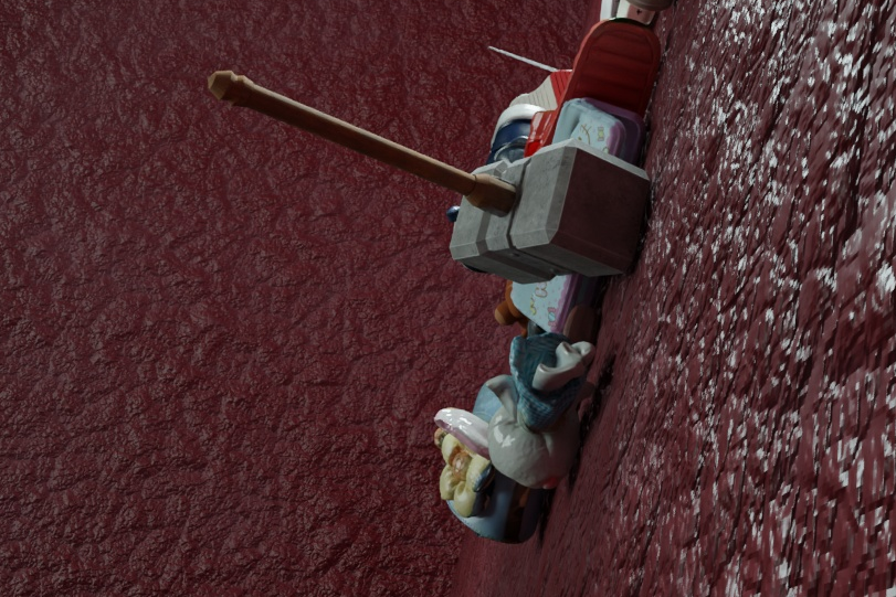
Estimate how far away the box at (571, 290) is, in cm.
91.8
